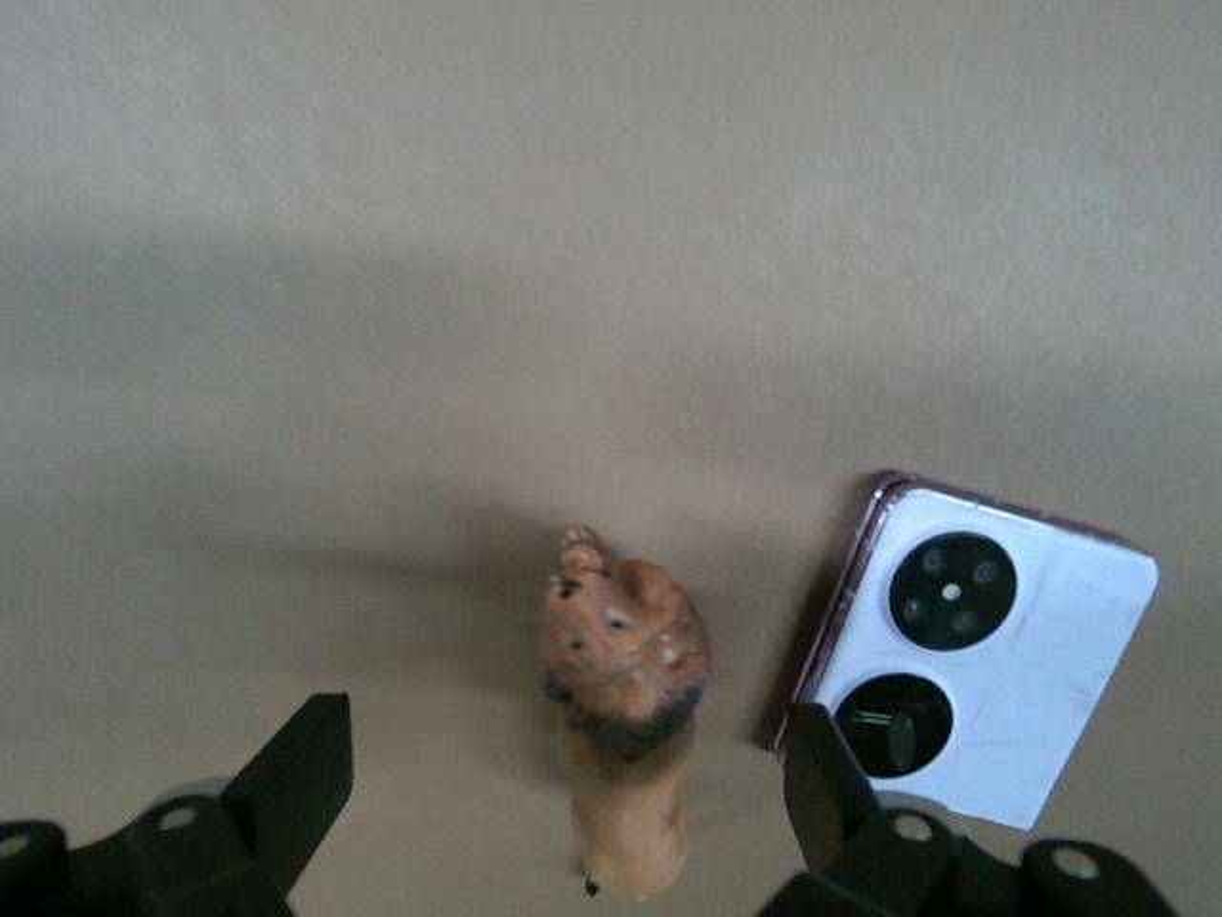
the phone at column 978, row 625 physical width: 7.2 centimetres
